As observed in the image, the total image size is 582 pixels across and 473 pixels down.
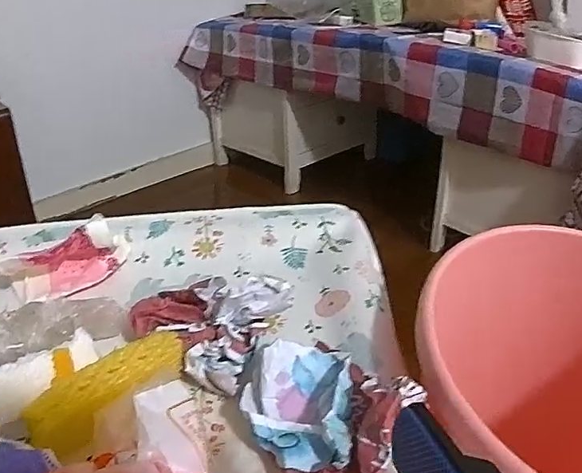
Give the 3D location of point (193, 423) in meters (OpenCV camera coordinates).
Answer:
(-0.038, 0.075, 0.185)

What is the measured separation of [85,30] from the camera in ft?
4.20

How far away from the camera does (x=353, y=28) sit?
125.0 cm

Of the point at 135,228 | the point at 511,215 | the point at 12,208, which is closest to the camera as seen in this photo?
the point at 135,228

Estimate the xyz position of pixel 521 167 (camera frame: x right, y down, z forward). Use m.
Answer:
(0.515, -0.155, 0.999)

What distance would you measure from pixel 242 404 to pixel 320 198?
1349 millimetres

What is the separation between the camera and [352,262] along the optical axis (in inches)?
12.91

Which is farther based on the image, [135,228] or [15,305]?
[135,228]

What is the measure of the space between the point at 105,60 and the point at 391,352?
1404 mm

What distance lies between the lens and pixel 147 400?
17.8 centimetres

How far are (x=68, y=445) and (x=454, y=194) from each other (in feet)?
3.71

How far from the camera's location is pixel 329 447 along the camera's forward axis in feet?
0.61

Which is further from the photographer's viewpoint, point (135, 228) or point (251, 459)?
point (135, 228)

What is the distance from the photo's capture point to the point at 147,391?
0.595 feet

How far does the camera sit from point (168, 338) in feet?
0.69

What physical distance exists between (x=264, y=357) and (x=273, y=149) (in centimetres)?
137.9

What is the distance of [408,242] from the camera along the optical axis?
51.55 inches
